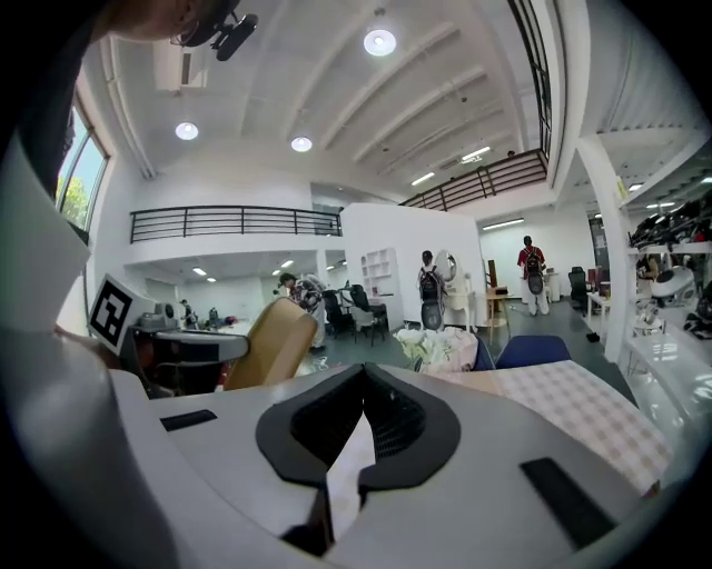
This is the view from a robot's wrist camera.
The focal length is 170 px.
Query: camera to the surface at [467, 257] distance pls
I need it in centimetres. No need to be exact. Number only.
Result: 272
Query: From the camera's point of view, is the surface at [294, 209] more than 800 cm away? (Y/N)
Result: N.
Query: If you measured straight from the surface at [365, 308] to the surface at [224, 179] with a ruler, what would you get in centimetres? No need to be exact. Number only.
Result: 552
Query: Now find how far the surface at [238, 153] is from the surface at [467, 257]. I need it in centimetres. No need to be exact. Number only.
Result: 704
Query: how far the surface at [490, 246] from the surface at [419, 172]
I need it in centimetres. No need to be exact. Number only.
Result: 514
